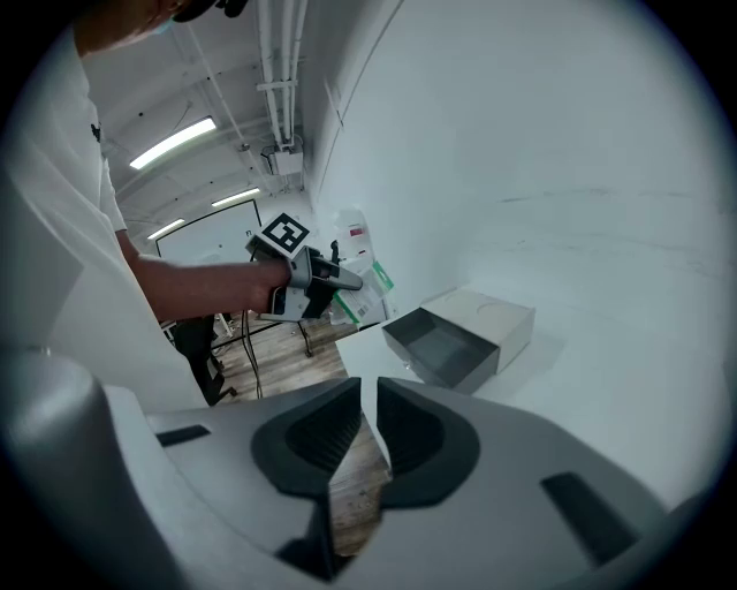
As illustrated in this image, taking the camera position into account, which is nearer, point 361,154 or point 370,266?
point 370,266

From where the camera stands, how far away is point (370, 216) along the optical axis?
1.388 meters

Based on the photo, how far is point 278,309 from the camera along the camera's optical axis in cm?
22.0

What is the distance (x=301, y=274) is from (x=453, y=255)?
2.290 feet

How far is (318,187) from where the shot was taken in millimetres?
2890

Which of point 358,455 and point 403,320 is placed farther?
point 358,455

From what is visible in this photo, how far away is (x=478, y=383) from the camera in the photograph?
0.238 meters

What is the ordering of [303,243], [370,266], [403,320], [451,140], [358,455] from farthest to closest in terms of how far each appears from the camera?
[358,455] > [451,140] > [403,320] > [370,266] > [303,243]

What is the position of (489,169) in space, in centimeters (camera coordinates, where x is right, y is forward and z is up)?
(39.0, 42.9, 40.2)

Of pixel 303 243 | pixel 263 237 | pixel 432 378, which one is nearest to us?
pixel 263 237

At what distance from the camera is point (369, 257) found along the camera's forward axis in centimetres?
159.1

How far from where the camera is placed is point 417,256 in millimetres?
979

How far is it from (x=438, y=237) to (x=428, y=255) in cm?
12.2

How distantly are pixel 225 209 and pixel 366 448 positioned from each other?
2.246m

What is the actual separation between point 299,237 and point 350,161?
1.597 m

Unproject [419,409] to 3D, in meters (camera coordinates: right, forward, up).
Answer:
(0.024, 0.074, -0.056)

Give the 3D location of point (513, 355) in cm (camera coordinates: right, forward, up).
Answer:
(26.9, 26.4, -11.6)

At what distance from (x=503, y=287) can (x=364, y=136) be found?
1.316 m

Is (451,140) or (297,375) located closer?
(451,140)

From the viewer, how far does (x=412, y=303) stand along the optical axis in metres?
1.193

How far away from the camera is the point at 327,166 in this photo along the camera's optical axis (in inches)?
80.34

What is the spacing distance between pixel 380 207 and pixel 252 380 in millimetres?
1977

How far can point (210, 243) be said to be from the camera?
1.322 metres
